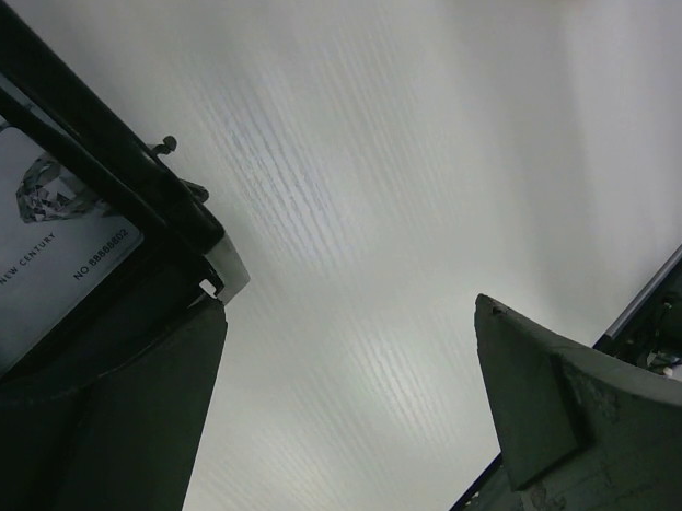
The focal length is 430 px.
The depth of pixel (637,231) is 40 centimetres.
Going straight from pixel (637,231) to pixel (399,165) covers 30 centimetres.
Pixel (520,428) has a depth from the camera of 11 centimetres.
Relative to the camera, pixel (545,283) sits at a depth of 34 centimetres.
The distance from the camera to pixel (280,371) is 22 centimetres.
Weighing pixel (399,165) against pixel (232,78) for camera distance, the nearer is pixel (232,78).
The z-distance from the camera to pixel (230,116) is 18 centimetres.
